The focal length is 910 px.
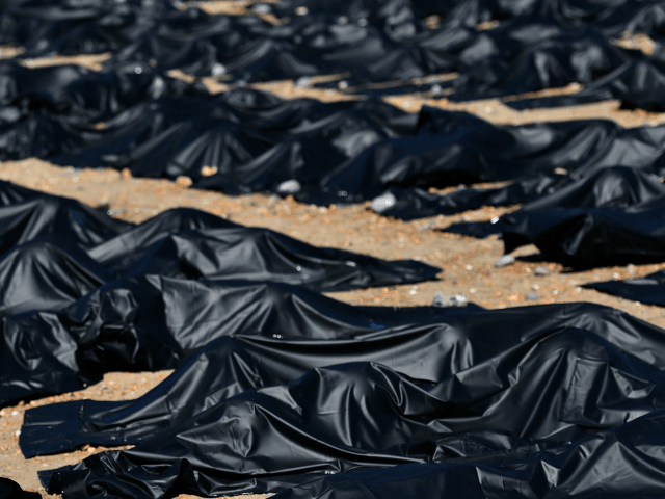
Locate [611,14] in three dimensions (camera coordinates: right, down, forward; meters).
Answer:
(6.69, -5.64, 21.83)

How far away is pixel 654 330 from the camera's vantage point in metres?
6.57

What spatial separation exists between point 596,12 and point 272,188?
548 inches

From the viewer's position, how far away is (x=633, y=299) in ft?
26.9

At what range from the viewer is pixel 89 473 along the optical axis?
18.1 ft

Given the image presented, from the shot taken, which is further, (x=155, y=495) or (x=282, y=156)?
(x=282, y=156)

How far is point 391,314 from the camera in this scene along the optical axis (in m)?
7.95

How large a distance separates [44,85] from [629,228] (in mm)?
15760

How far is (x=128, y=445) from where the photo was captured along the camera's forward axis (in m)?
6.28

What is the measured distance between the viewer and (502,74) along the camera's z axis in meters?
18.1

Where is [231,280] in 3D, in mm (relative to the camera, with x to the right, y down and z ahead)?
(-900, 272, 8086)

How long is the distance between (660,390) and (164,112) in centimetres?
1219

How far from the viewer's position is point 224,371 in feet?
21.5

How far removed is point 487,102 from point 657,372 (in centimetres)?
1160

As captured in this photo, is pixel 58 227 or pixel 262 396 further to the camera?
pixel 58 227

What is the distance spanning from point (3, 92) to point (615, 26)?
46.7 feet

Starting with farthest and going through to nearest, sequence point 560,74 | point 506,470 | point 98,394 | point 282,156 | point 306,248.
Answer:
point 560,74
point 282,156
point 306,248
point 98,394
point 506,470

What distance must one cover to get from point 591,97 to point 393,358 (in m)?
11.3

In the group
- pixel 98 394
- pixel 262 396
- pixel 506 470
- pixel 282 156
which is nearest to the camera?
pixel 506 470

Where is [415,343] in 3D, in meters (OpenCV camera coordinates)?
(0.58, 0.66, 6.42)

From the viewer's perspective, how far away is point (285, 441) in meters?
5.67

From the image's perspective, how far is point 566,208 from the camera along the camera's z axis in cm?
1040

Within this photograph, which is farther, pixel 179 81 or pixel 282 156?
pixel 179 81
